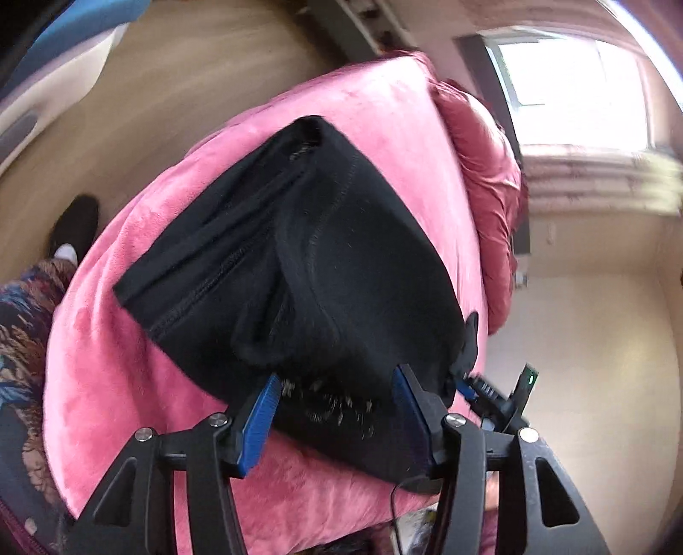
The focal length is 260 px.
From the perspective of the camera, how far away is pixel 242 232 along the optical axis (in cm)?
13.4

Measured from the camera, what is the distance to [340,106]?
0.245 m

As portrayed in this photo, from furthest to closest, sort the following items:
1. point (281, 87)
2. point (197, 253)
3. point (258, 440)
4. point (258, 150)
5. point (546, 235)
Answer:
point (546, 235)
point (281, 87)
point (258, 150)
point (197, 253)
point (258, 440)

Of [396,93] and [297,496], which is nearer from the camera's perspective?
[297,496]

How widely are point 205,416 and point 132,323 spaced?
2.40 inches

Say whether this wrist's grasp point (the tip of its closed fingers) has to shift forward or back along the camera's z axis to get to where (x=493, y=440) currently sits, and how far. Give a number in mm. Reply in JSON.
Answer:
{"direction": "back", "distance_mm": 65}

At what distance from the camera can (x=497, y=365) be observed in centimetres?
190.9

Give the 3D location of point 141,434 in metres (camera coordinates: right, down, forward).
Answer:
(-0.066, 0.046, 0.060)

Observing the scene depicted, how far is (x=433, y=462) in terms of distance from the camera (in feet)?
0.201

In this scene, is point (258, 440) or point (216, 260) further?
point (216, 260)

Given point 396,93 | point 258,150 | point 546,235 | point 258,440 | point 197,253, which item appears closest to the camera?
point 258,440

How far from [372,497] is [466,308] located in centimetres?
64.3

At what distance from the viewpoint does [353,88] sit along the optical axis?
27.8cm

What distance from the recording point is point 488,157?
0.861 metres

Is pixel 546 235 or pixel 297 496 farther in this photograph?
pixel 546 235

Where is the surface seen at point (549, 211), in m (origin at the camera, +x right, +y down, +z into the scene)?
(1.783, -0.716, 1.592)

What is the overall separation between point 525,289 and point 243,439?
2.884 metres

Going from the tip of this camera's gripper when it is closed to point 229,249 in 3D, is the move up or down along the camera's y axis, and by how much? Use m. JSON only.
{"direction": "up", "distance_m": 0.060}

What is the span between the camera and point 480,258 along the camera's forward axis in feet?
3.909

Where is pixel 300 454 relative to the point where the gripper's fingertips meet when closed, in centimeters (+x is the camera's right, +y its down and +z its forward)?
(-2.8, 8.8, 4.7)

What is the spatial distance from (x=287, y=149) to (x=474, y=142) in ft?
3.359

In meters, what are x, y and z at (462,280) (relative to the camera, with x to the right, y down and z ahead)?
(0.360, -0.047, 0.699)

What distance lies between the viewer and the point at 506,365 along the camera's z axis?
6.103ft

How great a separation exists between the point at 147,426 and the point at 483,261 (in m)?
1.455

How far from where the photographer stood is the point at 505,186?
0.998 metres

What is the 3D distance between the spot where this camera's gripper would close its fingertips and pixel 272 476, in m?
0.107

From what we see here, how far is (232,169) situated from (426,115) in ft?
2.250
